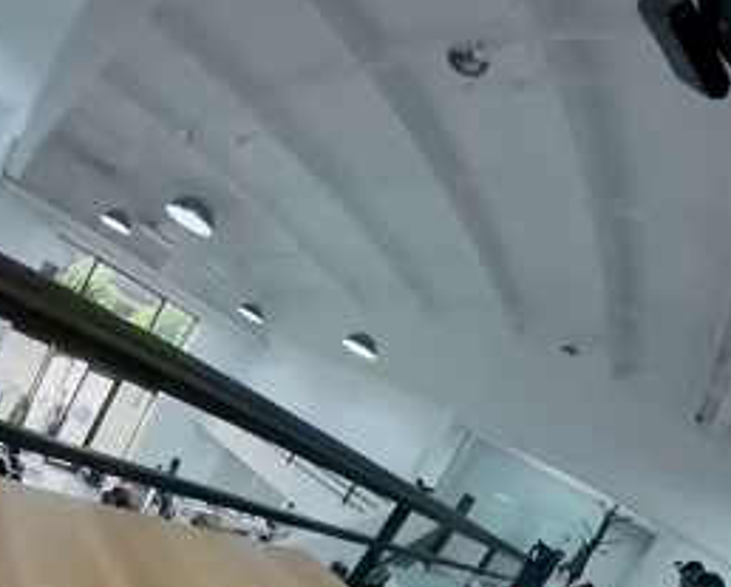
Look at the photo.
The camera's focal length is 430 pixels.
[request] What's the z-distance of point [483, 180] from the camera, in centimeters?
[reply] About 403.8 centimeters
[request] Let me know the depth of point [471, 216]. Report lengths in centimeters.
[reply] About 445.2 centimeters
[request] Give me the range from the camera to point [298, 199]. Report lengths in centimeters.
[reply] About 527.8 centimeters
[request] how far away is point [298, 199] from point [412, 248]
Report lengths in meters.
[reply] About 1.428 meters
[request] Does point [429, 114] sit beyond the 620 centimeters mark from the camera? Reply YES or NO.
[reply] NO
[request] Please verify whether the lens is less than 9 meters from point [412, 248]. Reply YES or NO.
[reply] YES
